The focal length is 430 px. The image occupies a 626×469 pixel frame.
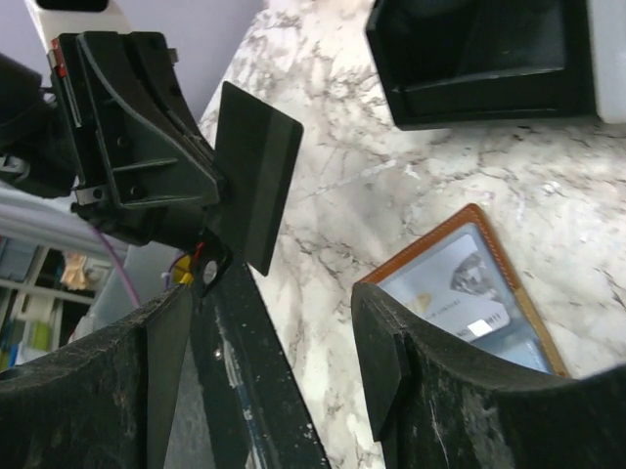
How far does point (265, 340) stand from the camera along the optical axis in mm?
376

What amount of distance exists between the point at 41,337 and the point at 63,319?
0.195m

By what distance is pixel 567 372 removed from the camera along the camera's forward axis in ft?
0.625

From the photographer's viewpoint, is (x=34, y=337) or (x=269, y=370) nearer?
(x=269, y=370)

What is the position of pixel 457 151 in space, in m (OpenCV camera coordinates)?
(0.091, -0.053, 0.274)

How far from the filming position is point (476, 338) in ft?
0.702

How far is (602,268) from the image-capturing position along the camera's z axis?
19.3 centimetres

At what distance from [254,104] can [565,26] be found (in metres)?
0.131

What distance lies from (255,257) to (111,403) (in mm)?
138

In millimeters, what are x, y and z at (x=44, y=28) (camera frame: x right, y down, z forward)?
(-152, -117, 231)

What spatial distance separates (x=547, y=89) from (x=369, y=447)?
0.218 metres

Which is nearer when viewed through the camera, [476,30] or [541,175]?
[541,175]

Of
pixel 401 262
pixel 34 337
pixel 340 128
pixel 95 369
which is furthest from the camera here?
pixel 34 337

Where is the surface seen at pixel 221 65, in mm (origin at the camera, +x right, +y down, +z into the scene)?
(-155, -285, 710)

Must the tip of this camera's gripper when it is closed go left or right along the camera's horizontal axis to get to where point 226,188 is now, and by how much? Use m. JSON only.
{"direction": "left", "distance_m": 0.030}

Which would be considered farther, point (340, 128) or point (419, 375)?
point (340, 128)

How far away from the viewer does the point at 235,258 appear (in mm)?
471

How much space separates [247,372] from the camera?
38.2cm

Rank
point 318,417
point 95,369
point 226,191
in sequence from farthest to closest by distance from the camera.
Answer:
point 318,417 > point 226,191 > point 95,369

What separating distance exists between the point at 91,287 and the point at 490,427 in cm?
283.9

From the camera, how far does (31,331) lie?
221.4 centimetres

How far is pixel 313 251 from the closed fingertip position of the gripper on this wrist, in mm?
212

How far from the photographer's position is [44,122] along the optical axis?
0.292 metres

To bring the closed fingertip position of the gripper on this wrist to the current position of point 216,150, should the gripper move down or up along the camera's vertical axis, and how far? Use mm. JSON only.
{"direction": "up", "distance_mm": 62}

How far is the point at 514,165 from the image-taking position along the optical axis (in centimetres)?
24.1

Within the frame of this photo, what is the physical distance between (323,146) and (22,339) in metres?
2.417

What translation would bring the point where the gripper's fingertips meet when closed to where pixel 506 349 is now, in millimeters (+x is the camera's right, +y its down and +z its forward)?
(105, 34, 53)
